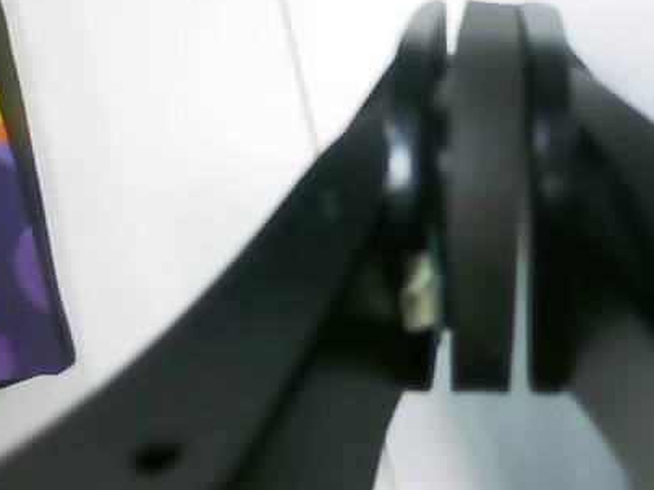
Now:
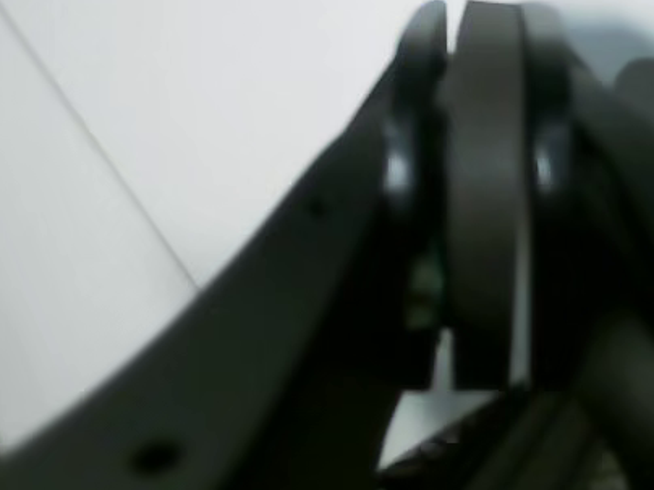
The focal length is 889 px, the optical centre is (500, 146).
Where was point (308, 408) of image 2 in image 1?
on the gripper
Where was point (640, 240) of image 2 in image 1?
on the gripper
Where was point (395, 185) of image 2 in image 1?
on the gripper
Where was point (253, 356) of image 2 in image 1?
on the gripper
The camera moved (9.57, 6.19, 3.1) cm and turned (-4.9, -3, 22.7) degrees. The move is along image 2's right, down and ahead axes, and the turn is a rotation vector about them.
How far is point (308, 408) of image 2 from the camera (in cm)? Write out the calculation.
Match in image 1: it moves with the camera, so can't triangulate
Estimated depth ≈ 6.9 cm
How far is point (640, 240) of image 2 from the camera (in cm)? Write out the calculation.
Match in image 1: it moves with the camera, so can't triangulate
Estimated depth ≈ 8.0 cm
